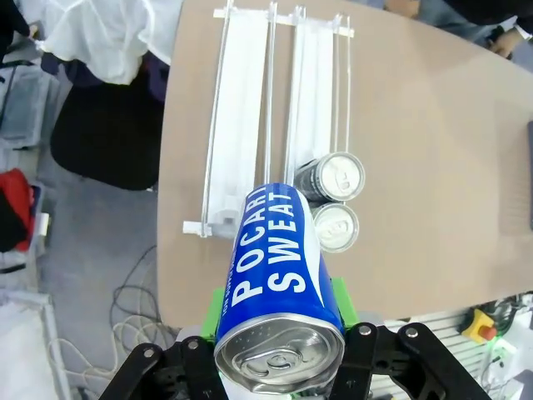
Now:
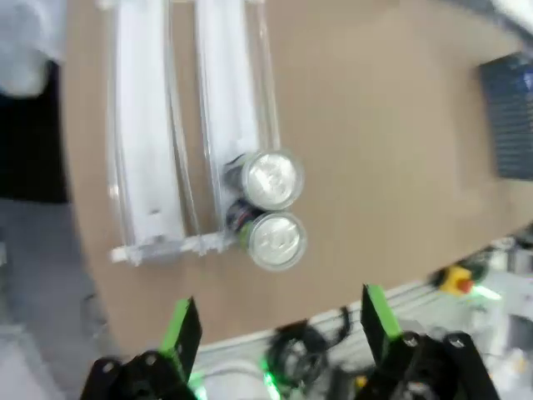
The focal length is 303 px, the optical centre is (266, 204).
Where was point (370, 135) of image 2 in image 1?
[422, 170]
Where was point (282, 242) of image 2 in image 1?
[339, 229]
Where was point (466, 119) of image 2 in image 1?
[510, 172]
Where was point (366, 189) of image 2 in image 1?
[412, 217]
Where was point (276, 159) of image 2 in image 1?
[345, 161]
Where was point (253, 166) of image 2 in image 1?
[326, 163]
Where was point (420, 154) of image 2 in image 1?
[463, 195]
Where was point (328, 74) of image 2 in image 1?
[394, 112]
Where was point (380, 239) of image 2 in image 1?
[417, 264]
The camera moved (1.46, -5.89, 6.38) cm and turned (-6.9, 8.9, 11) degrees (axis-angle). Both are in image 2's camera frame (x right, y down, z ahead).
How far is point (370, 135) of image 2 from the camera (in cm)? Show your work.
In image 1: (422, 170)
Lens distortion: too large to triangulate
Depth by eye ≈ 46.3 cm
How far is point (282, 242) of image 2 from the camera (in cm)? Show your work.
In image 1: (339, 229)
Lens distortion: small
Without the rotation = (339, 229) rotated by (6.9, -8.9, -11) degrees = (291, 183)
Parallax in y = 183 - 242 = -59 px
Pixels from centre = 183 - 204 = -21 px
Depth = (focal length × move down - pixels from centre × move ahead) / parallax = (303 × (-5.89) - (-21) × 6.38) / (-59) = (-1784.67 - (-133.98)) / (-59) = -1650.69 / (-59) = 28.0 cm
